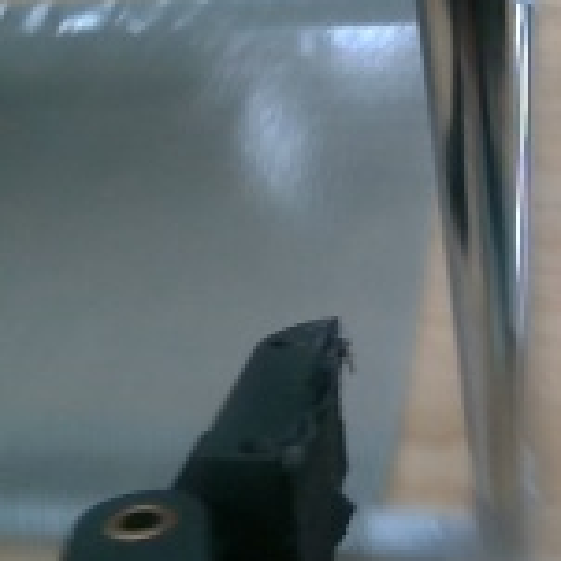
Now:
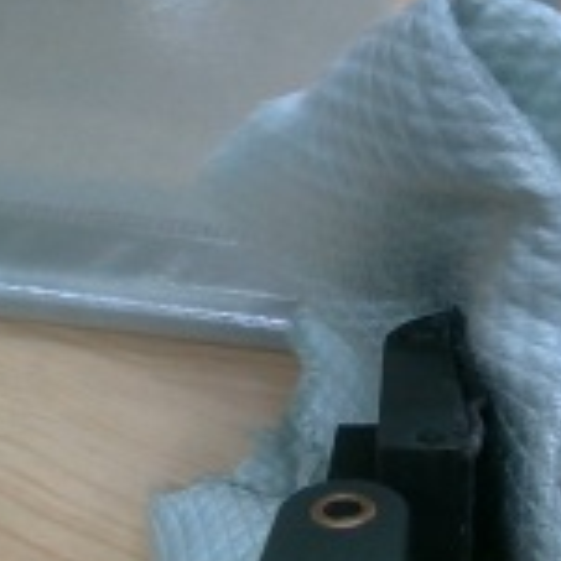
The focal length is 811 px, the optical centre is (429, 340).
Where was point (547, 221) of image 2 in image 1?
out of view
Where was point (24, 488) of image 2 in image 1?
out of view
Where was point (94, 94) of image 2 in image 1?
hidden
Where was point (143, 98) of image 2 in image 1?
hidden
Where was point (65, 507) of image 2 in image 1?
out of view
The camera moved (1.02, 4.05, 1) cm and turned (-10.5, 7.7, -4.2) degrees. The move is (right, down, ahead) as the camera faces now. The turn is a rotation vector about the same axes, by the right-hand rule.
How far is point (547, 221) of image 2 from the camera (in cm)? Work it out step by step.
In image 1: out of view, so can't triangulate
Estimated depth ≈ 9.3 cm
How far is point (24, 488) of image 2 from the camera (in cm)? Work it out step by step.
In image 1: out of view, so can't triangulate
Estimated depth ≈ 12.8 cm
